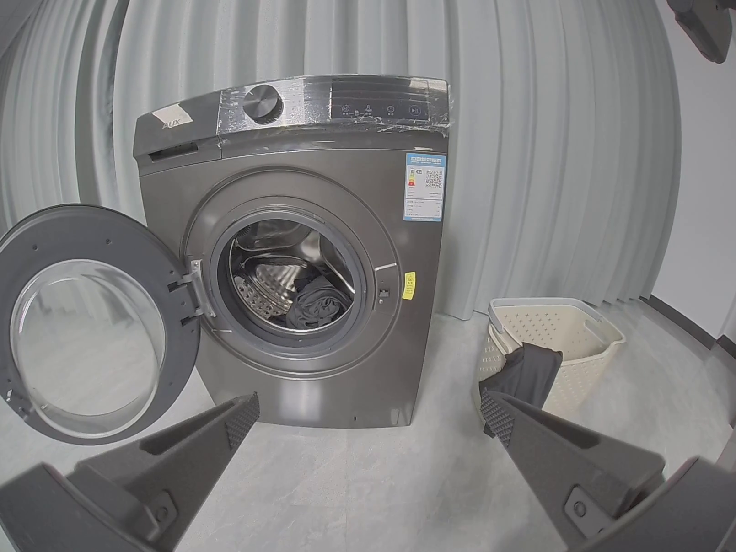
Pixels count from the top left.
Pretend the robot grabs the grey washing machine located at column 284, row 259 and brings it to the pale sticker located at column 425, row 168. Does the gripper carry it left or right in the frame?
Right
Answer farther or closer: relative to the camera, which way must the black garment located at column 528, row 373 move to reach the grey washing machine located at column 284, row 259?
Farther
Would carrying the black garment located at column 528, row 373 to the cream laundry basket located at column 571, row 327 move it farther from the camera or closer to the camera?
Farther
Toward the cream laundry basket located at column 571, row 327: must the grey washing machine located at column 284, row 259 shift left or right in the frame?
Right
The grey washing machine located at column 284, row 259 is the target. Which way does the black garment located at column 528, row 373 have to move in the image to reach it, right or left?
Left
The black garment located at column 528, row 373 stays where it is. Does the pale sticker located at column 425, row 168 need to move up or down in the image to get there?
Down
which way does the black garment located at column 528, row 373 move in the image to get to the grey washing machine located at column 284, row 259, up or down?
Up
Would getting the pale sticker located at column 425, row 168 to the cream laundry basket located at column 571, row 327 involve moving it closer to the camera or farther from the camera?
Farther
